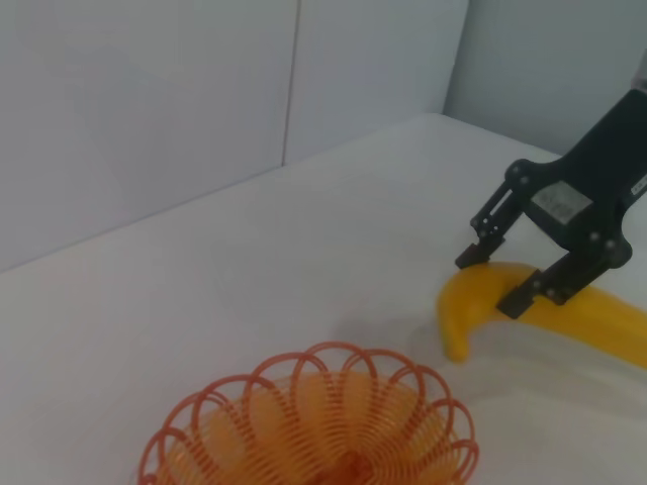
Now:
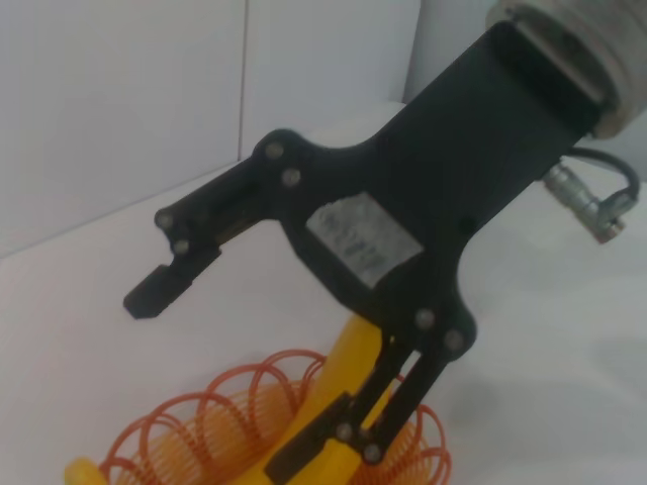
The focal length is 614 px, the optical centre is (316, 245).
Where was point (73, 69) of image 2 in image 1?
[138, 75]
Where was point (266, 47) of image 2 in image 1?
[315, 59]
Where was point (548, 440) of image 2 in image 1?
[575, 443]
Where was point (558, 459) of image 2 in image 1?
[584, 461]
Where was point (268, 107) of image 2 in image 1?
[314, 116]
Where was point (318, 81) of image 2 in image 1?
[363, 92]
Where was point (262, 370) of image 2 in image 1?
[304, 359]
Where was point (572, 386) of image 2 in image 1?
[602, 394]
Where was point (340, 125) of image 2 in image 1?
[382, 135]
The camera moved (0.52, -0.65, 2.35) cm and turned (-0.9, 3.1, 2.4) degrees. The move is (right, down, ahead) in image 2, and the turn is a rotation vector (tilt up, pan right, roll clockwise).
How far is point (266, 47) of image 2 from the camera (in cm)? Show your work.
In image 1: (315, 59)
Lens distortion: small
Without the rotation = (315, 59) rotated by (0.9, -3.1, -2.4) degrees = (274, 49)
Parallax in x = 274 − 266 = 8 px, too small to triangulate
Depth ≈ 63.1 cm
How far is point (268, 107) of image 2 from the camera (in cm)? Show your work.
In image 1: (314, 116)
Lens distortion: small
Without the rotation = (314, 116) rotated by (0.9, -3.1, -2.4) degrees = (275, 107)
Parallax in x = 275 − 268 = 7 px, too small to triangulate
Depth ≈ 67.2 cm
